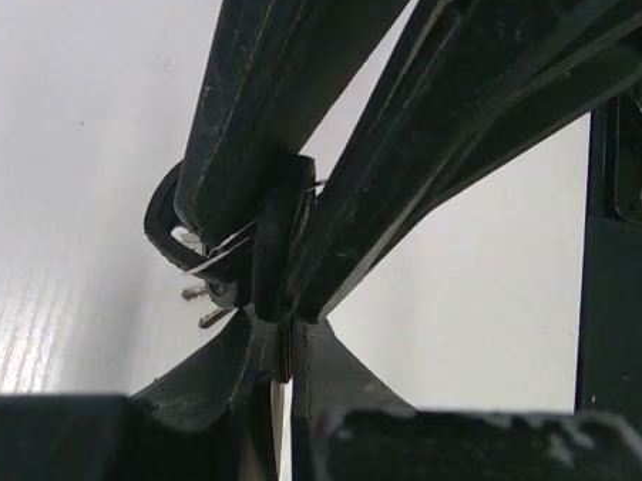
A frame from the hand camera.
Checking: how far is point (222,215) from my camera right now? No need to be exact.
3 inches
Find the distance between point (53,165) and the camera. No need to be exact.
9 inches
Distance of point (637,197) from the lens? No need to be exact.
15 inches
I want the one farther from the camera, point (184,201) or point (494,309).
point (494,309)
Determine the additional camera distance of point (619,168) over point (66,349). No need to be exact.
5 inches
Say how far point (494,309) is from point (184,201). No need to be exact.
10 inches
